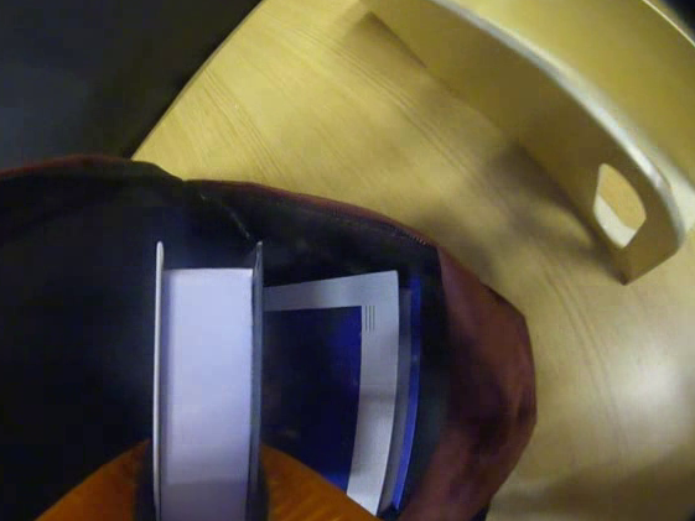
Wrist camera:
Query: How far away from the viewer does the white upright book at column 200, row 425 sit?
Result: 4.0 inches
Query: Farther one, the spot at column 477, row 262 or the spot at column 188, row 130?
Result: The spot at column 188, row 130
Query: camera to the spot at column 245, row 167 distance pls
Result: 15.1 inches
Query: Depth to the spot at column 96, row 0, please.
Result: 9.8 inches
